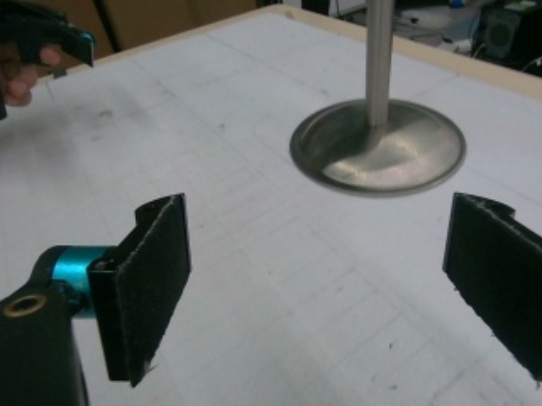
est. distance the surface at <282, 66> to the surface at <293, 104>: 4 inches.
camera depth of the surface at <293, 104>: 15 inches.
dist the surface at <329, 256> to the surface at <492, 22>: 61 inches.
the surface at <256, 247> vs the surface at <282, 66> closest: The surface at <256, 247>.
the surface at <271, 112> / the surface at <256, 247> distance: 7 inches.
closer to viewer the surface at <492, 22> vs the surface at <56, 192>: The surface at <56, 192>.
depth order the surface at <271, 112> vs the surface at <329, 256> - farther: The surface at <271, 112>.
